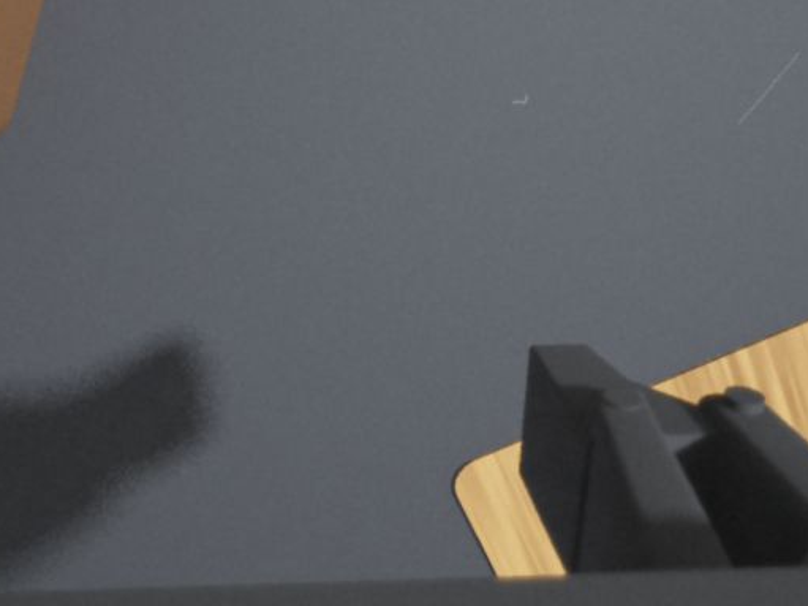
How far is the spot at (758, 290) from where the fingertips are, in centimetres? A rough figure will do. Close to 20 cm.
Work out how far left or right the spot at (457, 486) is from the claw. Give it in centimetres. A rough figure will do. For the spot at (457, 486): 6 cm to the right.
Determine, in the wrist camera frame, whether the TCP must shift up or down to point straight at the spot at (457, 486). Nudge it down.
Please report the distance between the lens and the spot at (457, 486). Give it in centimetres. A rough figure will do. That's 27 cm.
